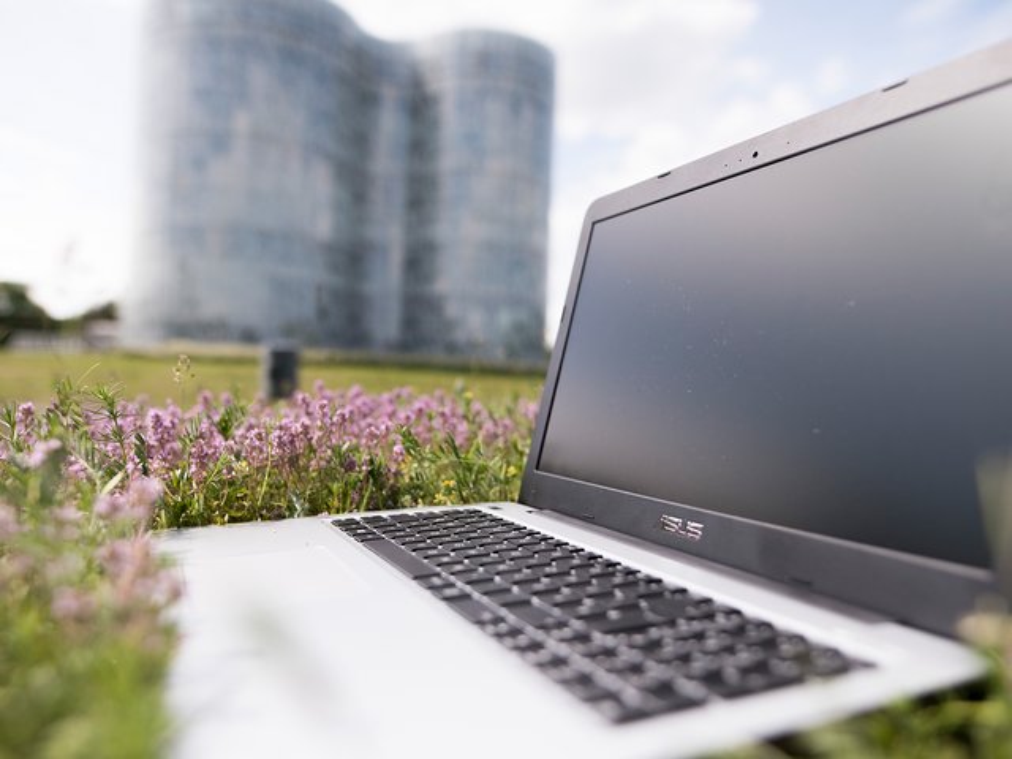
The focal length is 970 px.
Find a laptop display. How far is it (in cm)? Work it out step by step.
Pixel: (808, 339)
Edge pixels: (538, 462), (1008, 249)
Span in pixels = sqrt((1008 - 538)^2 + (462 - 249)^2) = 516 px
Actual span: about 27.7 cm
Distance = focal length * actual span / span in pixels = 970 * 27.7 / 516 = 52.1 cm
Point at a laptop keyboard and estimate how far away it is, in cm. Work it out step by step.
Pixel: (590, 614)
Edge pixels: (334, 524), (846, 671)
Span in pixels = sqrt((846 - 334)^2 + (671 - 524)^2) = 533 px
Actual span: about 23.4 cm
Distance = focal length * actual span / span in pixels = 970 * 23.4 / 533 = 42.6 cm
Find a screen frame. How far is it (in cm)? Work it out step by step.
Pixel: (739, 535)
Edge pixels: (758, 573), (810, 117)
Span in pixels = sqrt((810 - 758)^2 + (573 - 117)^2) = 459 px
Actual span: about 24.0 cm
Distance = focal length * actual span / span in pixels = 970 * 24.0 / 459 = 50.7 cm
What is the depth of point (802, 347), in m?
0.528
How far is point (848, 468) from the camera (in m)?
0.486
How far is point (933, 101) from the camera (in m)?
0.490
